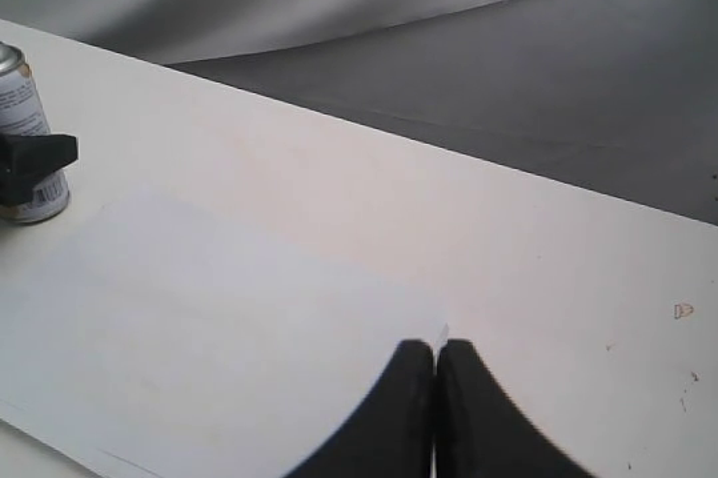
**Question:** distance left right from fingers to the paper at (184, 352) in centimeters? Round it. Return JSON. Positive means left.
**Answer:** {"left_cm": 17}

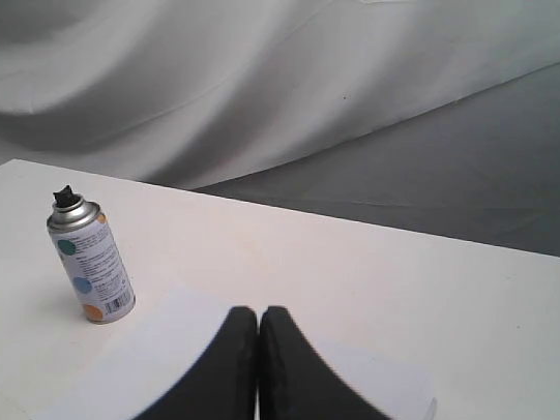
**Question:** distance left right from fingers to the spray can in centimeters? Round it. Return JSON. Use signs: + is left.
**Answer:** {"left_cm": 17}

